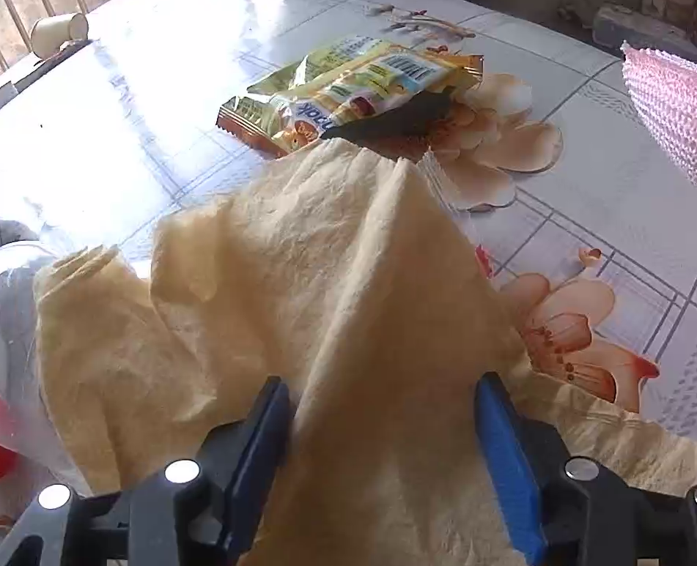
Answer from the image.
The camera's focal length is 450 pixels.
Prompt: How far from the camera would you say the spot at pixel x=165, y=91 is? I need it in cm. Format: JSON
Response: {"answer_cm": 26.7}

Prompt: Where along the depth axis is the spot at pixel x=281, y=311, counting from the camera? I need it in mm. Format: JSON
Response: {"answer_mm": 118}

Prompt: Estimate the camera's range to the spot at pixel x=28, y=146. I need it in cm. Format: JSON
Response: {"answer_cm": 27.7}

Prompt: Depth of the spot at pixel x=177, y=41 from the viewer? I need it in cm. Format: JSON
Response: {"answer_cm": 31.9}

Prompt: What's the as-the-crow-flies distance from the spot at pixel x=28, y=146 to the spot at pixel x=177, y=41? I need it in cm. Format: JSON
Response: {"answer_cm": 15.1}

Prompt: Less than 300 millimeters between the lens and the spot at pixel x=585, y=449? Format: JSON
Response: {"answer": true}

